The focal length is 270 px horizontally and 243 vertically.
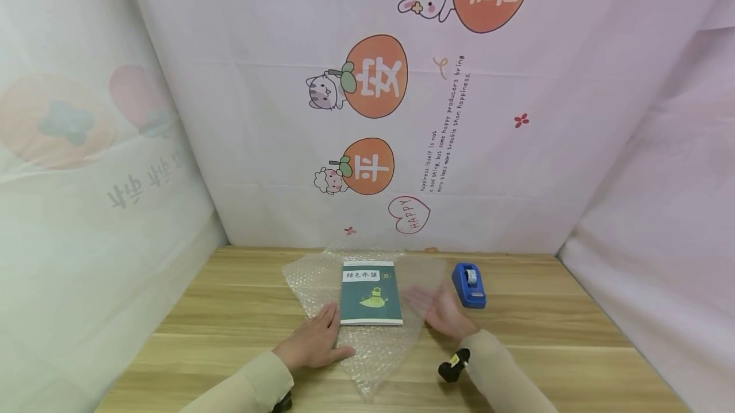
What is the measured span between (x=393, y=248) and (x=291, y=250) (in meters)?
0.297

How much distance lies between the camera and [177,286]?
25.25 inches

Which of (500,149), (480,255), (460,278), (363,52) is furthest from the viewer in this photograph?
(480,255)

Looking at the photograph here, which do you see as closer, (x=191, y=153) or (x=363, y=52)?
(x=363, y=52)

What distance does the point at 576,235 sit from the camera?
2.501 ft

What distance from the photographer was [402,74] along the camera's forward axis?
527mm

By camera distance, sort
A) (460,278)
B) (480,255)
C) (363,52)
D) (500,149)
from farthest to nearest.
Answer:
(480,255) → (460,278) → (500,149) → (363,52)

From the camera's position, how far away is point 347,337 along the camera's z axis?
1.884 ft

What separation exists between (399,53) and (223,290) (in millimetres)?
700

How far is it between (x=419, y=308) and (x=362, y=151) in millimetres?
416

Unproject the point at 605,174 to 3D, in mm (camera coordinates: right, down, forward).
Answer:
(592, -84, 662)

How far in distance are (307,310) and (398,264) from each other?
0.901 feet

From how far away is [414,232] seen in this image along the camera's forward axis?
76.1 centimetres

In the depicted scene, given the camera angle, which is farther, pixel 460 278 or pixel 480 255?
pixel 480 255

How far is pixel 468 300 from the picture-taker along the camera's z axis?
637 millimetres

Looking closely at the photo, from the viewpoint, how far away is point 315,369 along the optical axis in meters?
0.514

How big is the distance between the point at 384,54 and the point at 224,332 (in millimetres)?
696

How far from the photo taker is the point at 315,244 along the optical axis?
31.65 inches

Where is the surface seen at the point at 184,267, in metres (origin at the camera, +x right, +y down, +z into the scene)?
(-0.419, 0.164, 0.651)

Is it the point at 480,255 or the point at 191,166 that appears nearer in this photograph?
the point at 191,166

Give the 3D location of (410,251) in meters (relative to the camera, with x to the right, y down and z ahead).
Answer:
(0.147, 0.150, 0.811)

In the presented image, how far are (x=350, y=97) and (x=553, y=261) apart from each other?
754mm

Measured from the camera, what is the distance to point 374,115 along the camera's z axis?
22.70 inches
